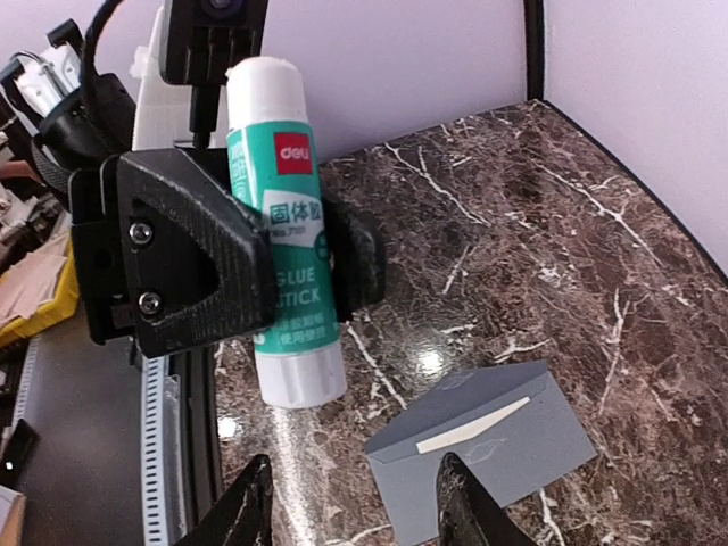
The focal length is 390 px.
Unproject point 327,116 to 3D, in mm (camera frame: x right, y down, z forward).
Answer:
(-50, -299, 701)

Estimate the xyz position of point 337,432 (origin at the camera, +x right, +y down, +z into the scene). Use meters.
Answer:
(-0.017, 0.175, 0.407)

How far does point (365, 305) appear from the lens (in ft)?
0.27

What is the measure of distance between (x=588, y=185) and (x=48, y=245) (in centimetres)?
108.8

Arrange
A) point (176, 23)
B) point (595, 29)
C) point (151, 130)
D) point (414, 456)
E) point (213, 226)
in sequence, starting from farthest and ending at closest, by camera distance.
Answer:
point (595, 29), point (414, 456), point (151, 130), point (176, 23), point (213, 226)

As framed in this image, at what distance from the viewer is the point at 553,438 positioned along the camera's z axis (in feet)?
1.12

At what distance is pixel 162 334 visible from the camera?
101 mm

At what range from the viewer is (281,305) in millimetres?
77

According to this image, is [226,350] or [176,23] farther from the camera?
[226,350]

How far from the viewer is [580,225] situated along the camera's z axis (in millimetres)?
490

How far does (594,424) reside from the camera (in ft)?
1.10

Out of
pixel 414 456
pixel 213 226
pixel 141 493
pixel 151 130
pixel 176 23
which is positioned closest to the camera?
pixel 213 226

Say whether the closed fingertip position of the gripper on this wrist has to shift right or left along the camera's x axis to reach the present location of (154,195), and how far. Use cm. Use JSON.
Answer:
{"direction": "left", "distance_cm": 5.2}

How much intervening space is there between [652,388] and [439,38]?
0.67 metres

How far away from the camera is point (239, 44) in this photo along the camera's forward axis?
117 mm

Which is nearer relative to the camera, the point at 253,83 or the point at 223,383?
the point at 253,83

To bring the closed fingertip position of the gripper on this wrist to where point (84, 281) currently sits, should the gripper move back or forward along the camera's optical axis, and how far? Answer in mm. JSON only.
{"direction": "forward", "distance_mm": 23}

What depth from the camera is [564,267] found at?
1.505ft

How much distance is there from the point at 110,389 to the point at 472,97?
0.87m

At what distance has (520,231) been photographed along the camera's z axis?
1.681 ft

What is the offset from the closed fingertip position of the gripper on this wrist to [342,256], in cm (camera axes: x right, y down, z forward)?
(-0.3, -5.6, -0.8)

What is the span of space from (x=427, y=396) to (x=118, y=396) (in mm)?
456

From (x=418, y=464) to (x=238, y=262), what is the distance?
364 millimetres

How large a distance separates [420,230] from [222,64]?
46.5 centimetres

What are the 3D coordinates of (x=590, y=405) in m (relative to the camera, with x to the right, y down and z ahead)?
(0.255, 0.141, 0.349)

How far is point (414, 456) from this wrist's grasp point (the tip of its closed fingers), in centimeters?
31.3

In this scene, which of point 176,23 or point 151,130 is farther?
point 151,130
